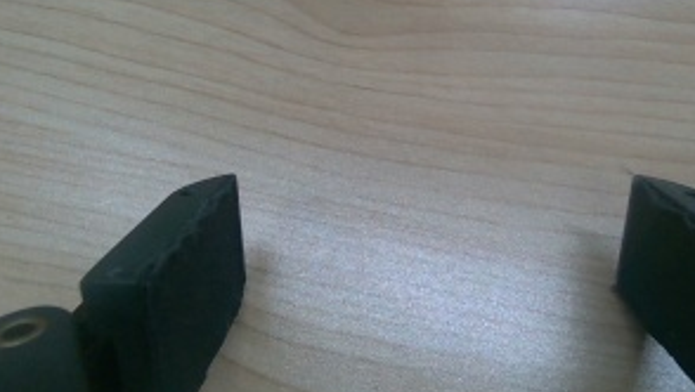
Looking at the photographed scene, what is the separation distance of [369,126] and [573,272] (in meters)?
0.06

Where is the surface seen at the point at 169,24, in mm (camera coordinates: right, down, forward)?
(-48, -47, 142)

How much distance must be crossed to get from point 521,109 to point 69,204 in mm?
106

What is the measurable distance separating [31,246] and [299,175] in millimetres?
58

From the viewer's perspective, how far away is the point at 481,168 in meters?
0.12

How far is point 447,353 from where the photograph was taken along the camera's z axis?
0.10 m

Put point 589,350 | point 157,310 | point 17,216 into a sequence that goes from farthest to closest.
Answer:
point 17,216 → point 589,350 → point 157,310

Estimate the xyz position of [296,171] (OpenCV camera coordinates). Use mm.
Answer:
(-11, -6, 118)

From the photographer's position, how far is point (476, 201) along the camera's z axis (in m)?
0.11

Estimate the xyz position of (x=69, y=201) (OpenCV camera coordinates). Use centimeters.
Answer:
(-6.1, 0.1, 11.8)

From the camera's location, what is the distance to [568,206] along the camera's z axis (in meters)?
0.11

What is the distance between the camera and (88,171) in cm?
12.2

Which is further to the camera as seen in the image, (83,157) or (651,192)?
(83,157)

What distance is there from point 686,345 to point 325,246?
0.219 feet

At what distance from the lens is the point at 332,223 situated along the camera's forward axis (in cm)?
11.2

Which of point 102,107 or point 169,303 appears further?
point 102,107

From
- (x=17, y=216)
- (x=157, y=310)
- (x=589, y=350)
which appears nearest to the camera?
(x=157, y=310)

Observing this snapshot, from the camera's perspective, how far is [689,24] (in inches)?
5.12

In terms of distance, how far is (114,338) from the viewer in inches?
2.53

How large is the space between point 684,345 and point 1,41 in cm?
17.0

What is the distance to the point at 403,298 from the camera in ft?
0.34

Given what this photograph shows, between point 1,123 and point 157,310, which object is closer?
point 157,310
